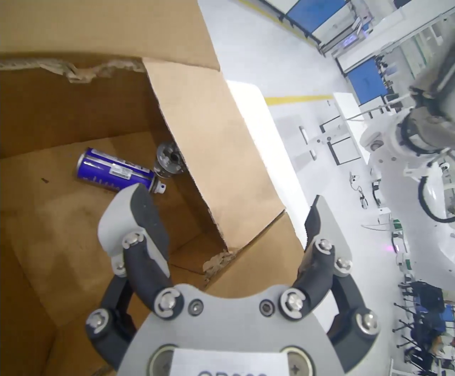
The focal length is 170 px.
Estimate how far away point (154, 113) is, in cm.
26.3
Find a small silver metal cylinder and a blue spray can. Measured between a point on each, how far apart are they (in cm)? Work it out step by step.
Small silver metal cylinder: pixel (170, 164), depth ≈ 26.5 cm
Blue spray can: pixel (113, 172), depth ≈ 22.5 cm
Difference in the image plane ≈ 6.5 cm
Depth difference = 26.5 - 22.5 = 4.0 cm
Total distance = √(difference in the image plane² + depth difference²) = √(6.5² + 4.0²) = 7.6 cm
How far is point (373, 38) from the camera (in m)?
3.502
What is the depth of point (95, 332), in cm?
6.1
